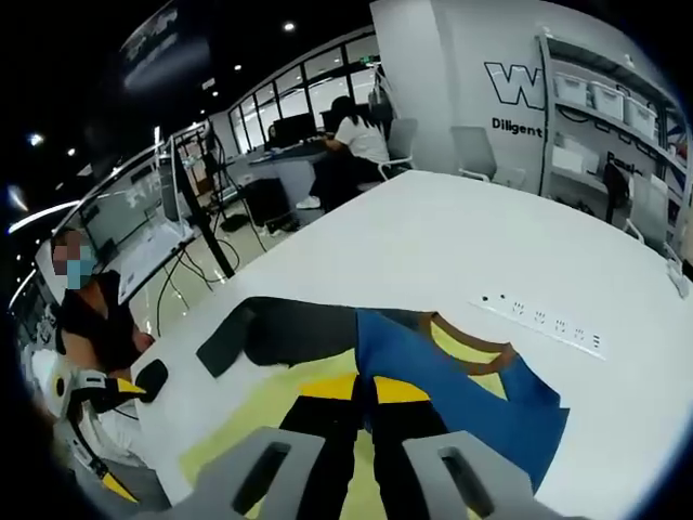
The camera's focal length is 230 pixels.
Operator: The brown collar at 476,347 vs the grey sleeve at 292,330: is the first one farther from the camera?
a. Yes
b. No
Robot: b.
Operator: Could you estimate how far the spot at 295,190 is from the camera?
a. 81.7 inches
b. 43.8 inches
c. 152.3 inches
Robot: a.
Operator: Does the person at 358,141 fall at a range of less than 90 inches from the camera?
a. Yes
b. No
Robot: a.
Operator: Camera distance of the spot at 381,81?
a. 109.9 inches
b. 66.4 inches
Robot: b.
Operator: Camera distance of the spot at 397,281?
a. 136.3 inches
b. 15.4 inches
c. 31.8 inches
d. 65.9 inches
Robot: b.
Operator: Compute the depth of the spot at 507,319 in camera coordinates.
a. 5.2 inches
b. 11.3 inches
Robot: b.
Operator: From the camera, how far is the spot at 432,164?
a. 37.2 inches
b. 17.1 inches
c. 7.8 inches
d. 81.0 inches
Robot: d.
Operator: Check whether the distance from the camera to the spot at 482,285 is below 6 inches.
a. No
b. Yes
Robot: a.
